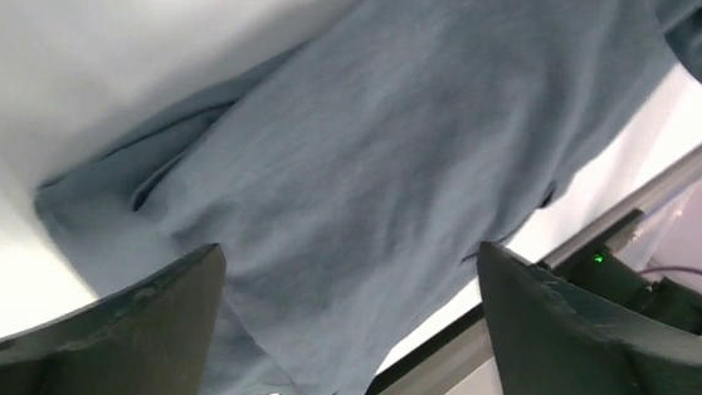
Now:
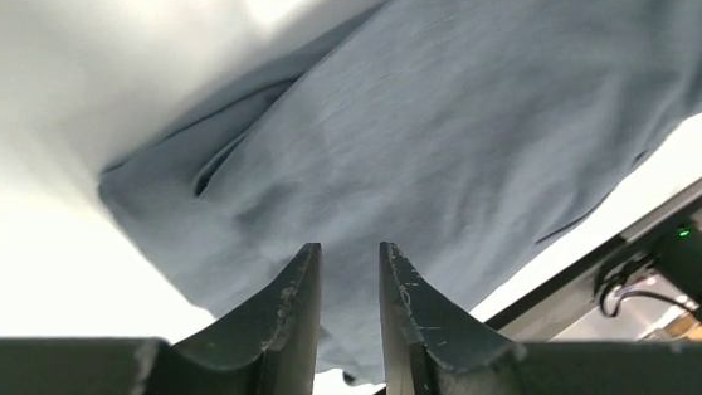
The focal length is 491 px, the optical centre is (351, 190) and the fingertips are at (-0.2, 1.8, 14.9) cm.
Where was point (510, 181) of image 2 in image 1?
[436, 200]
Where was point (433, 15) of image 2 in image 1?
[357, 46]
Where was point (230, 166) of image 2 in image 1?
[169, 184]
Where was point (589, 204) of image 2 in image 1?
[509, 225]
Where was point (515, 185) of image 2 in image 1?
[441, 204]
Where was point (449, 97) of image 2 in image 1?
[374, 121]
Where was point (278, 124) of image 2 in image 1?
[216, 144]
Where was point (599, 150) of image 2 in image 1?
[515, 171]
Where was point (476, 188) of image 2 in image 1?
[404, 207]
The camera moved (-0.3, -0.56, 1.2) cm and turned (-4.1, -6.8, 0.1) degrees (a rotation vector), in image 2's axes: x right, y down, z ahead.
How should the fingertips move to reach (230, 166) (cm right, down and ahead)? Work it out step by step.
Match in image 1: (169, 184)
Lens distortion: small
With the camera's turn undone = (169, 184) rotated by (4.1, 6.8, -0.1) degrees = (232, 150)
Shift in y = 150 - 166 = -16 px
Pixels from centre = 150 - 190 = -40 px
Depth = (focal length · move down - pixels from centre · move ahead) / shift = (491 · (-0.56) - (-40) · 1.2) / (-16) = (-274.96 - (-48)) / (-16) = -226.96 / (-16) = 14.2 cm
Right of the camera = (x - centre x) · depth / focal length = (230 - 351) · 14.2 / 491 = -3.5 cm
Down from the camera = (y - centre y) · depth / focal length = (166 - 190) · 14.2 / 491 = -0.7 cm
Offset = (right, down, depth) - fingertips = (-3.5, -0.7, 14.2) - (-0.2, 1.8, 14.9) = (-3.3, -2.5, -0.7) cm
Between the fingers? no
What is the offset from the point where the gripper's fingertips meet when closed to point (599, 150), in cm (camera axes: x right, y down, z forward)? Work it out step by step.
Match in image 1: (515, 171)
Lens distortion: small, but the parallax is too slight for a reliable depth
Estimated depth ≈ 22.8 cm
Right of the camera = (x - centre x) · depth / focal length = (599 - 351) · 22.8 / 491 = 11.5 cm
Down from the camera = (y - centre y) · depth / focal length = (150 - 190) · 22.8 / 491 = -1.9 cm
Offset = (right, down, depth) - fingertips = (11.5, -1.9, 22.8) - (-0.2, 1.8, 14.9) = (11.7, -3.7, 7.9) cm
Between the fingers? no
